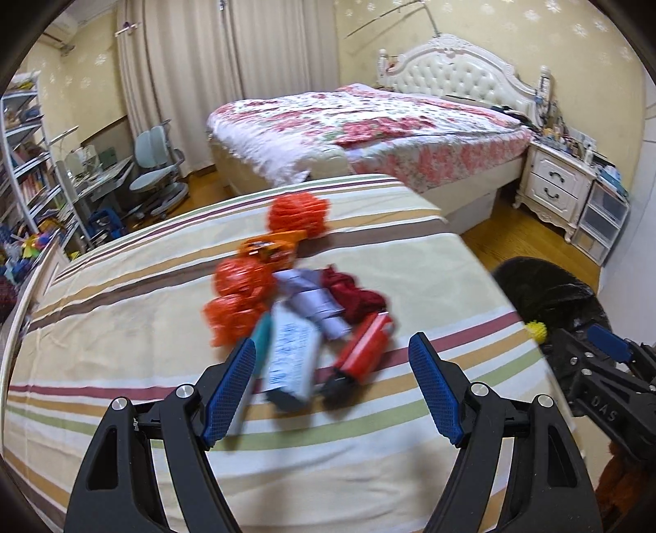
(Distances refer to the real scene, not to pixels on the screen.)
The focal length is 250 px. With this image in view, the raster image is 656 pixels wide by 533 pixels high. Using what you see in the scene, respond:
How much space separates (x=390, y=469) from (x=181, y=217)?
0.438 meters

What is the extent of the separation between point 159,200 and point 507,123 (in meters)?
2.813

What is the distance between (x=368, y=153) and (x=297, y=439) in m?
0.636

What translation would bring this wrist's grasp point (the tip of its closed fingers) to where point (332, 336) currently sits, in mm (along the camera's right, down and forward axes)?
(1, 8, 41)

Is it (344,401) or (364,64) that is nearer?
(344,401)

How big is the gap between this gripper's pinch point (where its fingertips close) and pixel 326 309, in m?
0.049

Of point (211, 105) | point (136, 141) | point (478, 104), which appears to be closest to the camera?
point (478, 104)

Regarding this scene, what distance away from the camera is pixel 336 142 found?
0.571 m

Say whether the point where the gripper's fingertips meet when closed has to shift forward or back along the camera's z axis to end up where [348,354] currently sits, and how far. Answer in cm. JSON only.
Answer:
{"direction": "forward", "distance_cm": 2.0}

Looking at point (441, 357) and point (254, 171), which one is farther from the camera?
point (254, 171)

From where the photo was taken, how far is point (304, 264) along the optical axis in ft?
0.804

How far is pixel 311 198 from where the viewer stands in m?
0.272

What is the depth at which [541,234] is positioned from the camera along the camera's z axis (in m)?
1.240

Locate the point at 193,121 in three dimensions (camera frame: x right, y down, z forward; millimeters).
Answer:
(-1414, -1588, 1935)

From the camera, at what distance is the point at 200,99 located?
1.815 m

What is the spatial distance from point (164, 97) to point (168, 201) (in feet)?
3.678

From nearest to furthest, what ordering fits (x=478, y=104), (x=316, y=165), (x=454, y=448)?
1. (x=454, y=448)
2. (x=316, y=165)
3. (x=478, y=104)

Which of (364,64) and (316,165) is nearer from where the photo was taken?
(316,165)

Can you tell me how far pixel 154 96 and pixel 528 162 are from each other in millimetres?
3234

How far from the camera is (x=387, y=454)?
12.0 centimetres

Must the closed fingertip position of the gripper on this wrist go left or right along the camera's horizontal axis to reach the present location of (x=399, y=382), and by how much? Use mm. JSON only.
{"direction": "right", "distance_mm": 46}

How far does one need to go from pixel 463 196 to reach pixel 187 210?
197.0 cm

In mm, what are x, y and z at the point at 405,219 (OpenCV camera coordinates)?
(91, -69, 295)

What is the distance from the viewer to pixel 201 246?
0.956 feet

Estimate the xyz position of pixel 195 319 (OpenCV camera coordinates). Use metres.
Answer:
(-0.125, 0.040, 0.206)

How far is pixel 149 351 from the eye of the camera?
18.0cm

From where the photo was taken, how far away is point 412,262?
0.781 feet
